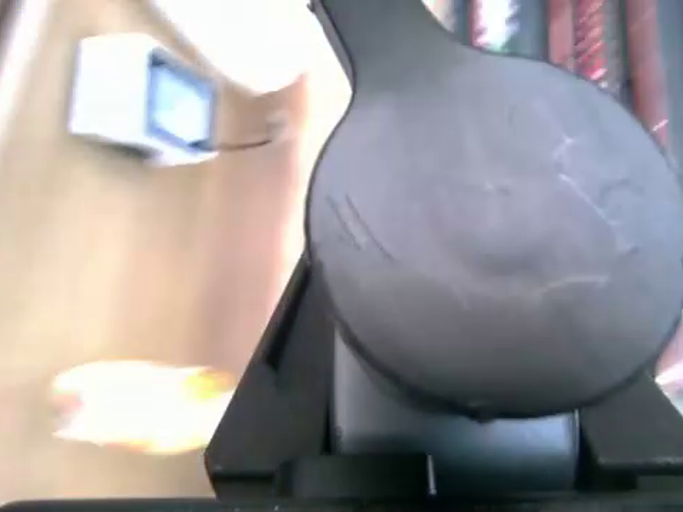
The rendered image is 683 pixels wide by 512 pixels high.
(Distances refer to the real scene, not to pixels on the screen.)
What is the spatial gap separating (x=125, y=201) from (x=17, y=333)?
0.164 meters

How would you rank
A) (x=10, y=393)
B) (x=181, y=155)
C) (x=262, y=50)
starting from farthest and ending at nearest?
1. (x=262, y=50)
2. (x=181, y=155)
3. (x=10, y=393)

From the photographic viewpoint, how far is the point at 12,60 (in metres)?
0.406

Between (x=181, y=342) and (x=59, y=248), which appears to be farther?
(x=181, y=342)

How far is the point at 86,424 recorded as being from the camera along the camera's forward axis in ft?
1.338

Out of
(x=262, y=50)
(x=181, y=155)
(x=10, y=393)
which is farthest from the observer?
(x=262, y=50)

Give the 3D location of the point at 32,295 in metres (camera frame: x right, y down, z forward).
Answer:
(-0.259, 0.033, 0.418)

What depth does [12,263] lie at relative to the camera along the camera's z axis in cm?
40.3

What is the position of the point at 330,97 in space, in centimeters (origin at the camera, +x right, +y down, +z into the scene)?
(-1.7, -30.4, 90.1)

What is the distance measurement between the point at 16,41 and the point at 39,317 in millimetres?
231

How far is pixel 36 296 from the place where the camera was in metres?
0.422

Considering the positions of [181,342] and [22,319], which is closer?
[22,319]

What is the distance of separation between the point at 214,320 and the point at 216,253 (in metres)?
0.091

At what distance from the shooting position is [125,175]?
1.675ft

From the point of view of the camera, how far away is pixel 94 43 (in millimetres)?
454

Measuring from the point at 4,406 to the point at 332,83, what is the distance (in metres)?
0.728

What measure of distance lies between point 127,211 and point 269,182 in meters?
0.319

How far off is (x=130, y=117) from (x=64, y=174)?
7.9cm

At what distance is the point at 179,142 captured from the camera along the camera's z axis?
0.490 metres

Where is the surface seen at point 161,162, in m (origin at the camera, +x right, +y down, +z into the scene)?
(-0.196, -0.103, 0.535)

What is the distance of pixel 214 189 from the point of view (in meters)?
0.652

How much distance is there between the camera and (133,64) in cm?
44.4
